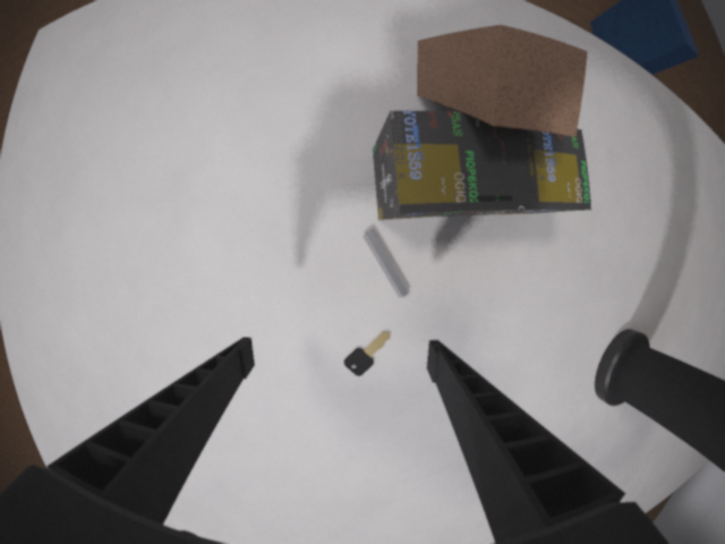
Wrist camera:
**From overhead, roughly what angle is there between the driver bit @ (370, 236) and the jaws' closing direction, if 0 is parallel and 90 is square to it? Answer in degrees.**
59

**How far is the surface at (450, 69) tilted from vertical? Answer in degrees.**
0

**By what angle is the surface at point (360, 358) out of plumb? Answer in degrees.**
89

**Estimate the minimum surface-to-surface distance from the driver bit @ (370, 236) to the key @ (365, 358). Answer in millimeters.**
27

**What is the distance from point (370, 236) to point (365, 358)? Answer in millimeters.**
90

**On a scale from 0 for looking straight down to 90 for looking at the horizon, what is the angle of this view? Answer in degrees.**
9

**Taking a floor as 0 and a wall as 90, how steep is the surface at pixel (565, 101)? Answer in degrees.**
30

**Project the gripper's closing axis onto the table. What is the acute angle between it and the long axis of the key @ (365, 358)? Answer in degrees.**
45

